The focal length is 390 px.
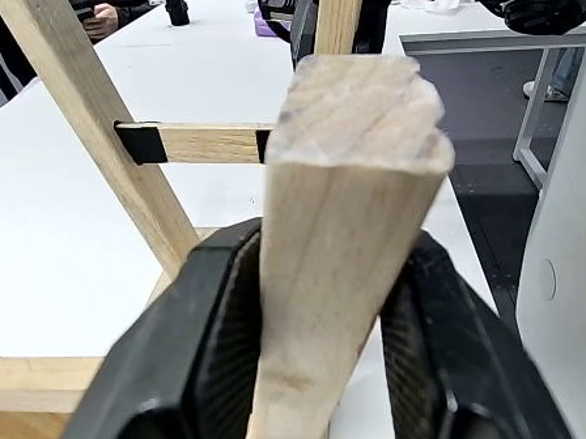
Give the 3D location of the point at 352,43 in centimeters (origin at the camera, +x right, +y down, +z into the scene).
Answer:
(3.6, -10.7, 23.6)

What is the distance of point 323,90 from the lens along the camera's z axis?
7.2 cm

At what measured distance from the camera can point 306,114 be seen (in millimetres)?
68

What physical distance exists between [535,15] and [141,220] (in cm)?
36.8

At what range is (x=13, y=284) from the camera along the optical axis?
1.229 feet

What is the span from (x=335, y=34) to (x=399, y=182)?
0.194m

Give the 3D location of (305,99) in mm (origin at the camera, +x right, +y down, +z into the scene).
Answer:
(2, -22, 71)

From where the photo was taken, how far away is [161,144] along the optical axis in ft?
0.673

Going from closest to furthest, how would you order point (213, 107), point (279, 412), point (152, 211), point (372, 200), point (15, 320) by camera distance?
point (372, 200)
point (279, 412)
point (152, 211)
point (15, 320)
point (213, 107)

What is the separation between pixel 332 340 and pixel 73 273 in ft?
1.180

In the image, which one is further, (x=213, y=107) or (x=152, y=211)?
(x=213, y=107)

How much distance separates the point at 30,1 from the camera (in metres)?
0.156

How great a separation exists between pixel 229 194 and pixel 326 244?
1.287 feet

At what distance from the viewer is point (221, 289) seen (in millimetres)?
68

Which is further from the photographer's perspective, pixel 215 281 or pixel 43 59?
pixel 43 59

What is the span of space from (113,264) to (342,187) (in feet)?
1.199

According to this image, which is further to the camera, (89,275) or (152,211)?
(89,275)

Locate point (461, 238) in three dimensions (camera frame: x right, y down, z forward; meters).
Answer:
(0.160, 0.018, 0.364)

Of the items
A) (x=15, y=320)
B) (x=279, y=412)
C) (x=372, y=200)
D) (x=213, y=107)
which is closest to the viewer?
(x=372, y=200)

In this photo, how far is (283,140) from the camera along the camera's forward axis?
6.5 cm

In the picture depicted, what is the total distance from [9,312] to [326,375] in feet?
1.156

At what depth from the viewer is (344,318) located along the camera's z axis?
76mm

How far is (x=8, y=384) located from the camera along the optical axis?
0.521 feet
